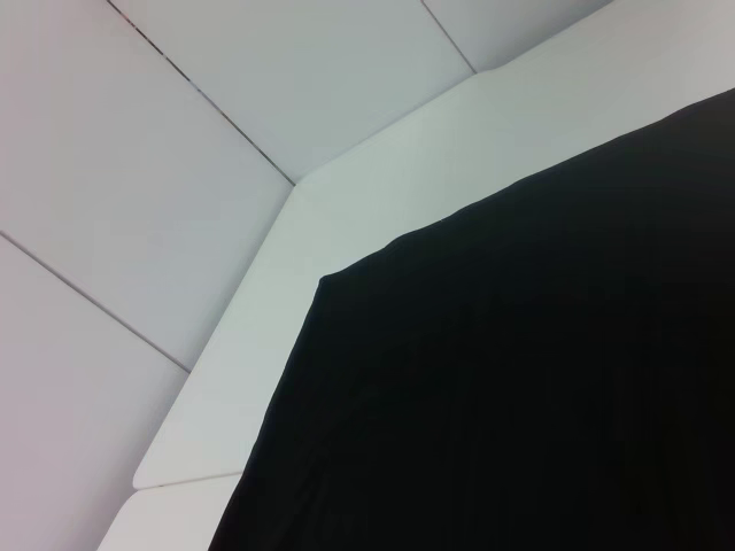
Prompt: Work out how far the surface at (467, 66) is from the surface at (358, 127).
1) 184 centimetres 2) 21 centimetres 3) 90 centimetres 4) 44 centimetres
Response: 2) 21 centimetres

Prompt: I'd like the distance from the camera to the surface at (146, 347).
1) 96 centimetres 2) 153 centimetres
Response: 1) 96 centimetres

Prompt: What's the depth to the surface at (168, 403)?
1) 172 centimetres 2) 96 centimetres
Response: 2) 96 centimetres

Prompt: What is the depth value of the surface at (44, 20)?
1) 64 centimetres 2) 42 centimetres 3) 97 centimetres 4) 28 centimetres
Response: 3) 97 centimetres

